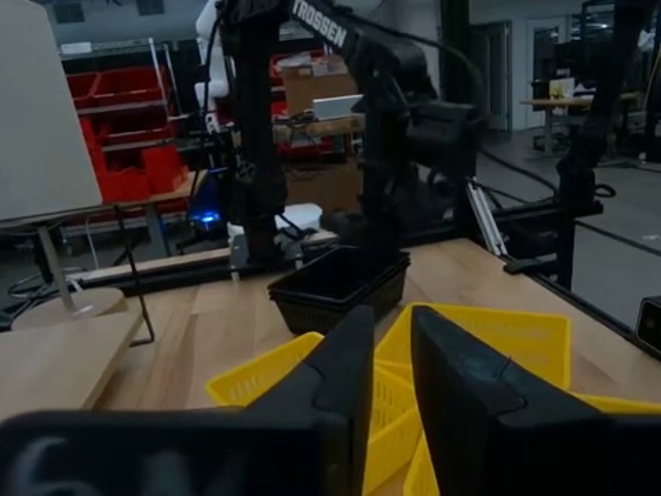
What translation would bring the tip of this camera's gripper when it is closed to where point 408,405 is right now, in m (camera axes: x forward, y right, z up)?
(0.226, 0.042, -0.100)

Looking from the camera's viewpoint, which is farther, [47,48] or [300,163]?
[300,163]

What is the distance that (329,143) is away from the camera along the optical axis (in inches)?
107.49

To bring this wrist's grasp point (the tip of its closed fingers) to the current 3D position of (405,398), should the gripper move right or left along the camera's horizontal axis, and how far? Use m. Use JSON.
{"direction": "right", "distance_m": 0.040}

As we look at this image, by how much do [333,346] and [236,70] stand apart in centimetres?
63.9

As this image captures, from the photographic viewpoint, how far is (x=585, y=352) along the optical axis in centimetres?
43.1

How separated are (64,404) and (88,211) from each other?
0.310m

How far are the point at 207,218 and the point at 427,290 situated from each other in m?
2.856

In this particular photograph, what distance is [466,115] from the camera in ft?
1.492

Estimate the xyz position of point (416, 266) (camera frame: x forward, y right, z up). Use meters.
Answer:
(0.705, 0.138, -0.030)

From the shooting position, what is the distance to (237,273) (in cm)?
76.8

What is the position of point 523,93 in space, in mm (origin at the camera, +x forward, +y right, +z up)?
(4449, 1985, 1590)

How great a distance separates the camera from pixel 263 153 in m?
0.692

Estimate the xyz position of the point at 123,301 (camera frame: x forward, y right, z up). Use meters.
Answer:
(0.671, -0.303, -0.078)

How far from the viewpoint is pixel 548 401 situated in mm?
61

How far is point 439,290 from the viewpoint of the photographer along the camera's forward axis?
0.609 metres

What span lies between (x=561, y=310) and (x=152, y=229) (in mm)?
2761

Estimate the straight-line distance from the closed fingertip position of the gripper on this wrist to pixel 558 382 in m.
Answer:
0.294

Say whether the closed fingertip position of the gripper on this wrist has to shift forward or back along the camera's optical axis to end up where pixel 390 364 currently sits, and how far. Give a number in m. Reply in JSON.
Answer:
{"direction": "forward", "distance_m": 0.262}

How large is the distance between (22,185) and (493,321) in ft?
1.845

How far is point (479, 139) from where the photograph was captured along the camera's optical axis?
0.467 metres

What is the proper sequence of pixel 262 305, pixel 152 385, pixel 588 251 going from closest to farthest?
pixel 152 385, pixel 262 305, pixel 588 251

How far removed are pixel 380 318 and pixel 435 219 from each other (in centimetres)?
13.9

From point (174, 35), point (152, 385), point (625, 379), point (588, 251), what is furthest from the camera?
point (174, 35)

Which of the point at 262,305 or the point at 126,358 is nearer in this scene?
the point at 126,358

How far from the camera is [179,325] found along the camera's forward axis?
0.617m

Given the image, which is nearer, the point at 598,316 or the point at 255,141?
the point at 598,316
